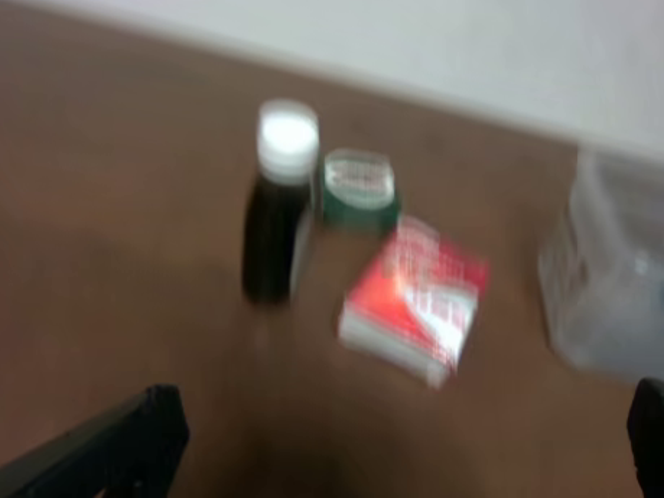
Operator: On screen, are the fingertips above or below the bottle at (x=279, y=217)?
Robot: Below.
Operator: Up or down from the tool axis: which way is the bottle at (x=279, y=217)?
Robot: Down.
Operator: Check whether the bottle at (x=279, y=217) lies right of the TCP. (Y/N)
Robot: N.
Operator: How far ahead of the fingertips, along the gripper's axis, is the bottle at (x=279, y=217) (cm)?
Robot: 15.3cm.
